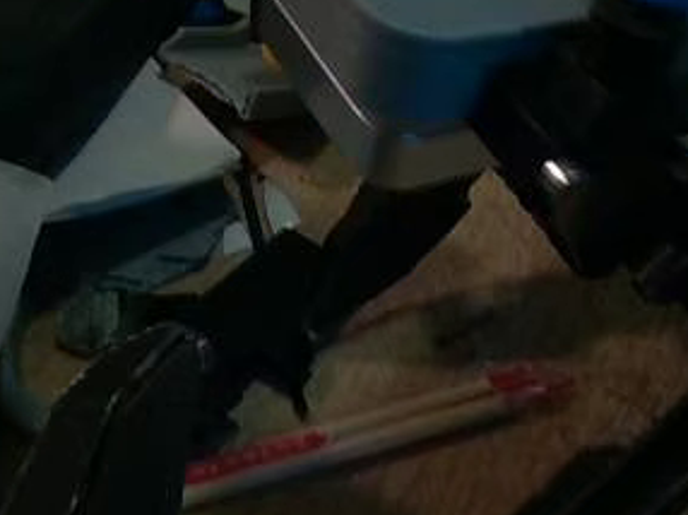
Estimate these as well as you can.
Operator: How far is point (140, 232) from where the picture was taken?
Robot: roughly 0.288 metres
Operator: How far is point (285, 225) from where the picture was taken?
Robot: roughly 0.290 metres
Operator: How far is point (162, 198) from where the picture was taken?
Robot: roughly 0.294 metres
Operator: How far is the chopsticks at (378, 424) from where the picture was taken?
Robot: roughly 0.250 metres
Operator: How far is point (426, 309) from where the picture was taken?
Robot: roughly 0.270 metres
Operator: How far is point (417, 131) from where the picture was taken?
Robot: roughly 0.141 metres
